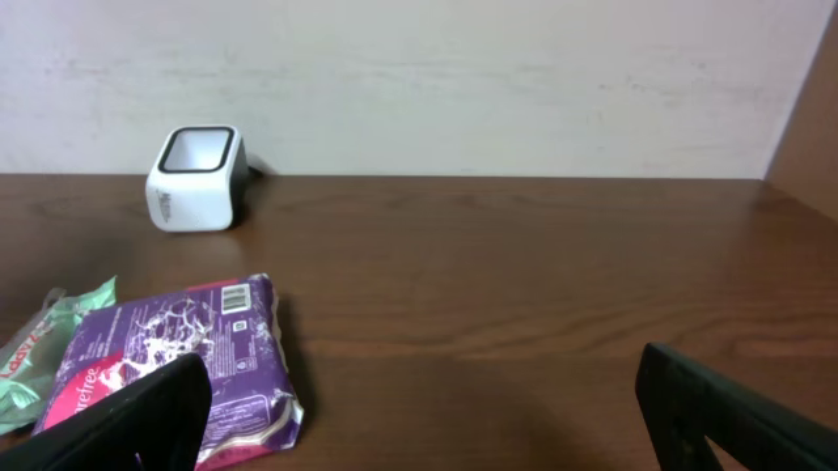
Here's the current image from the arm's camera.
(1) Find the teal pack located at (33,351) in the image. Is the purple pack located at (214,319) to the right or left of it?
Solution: Right.
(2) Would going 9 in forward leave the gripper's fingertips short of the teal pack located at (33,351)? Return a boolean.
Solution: False
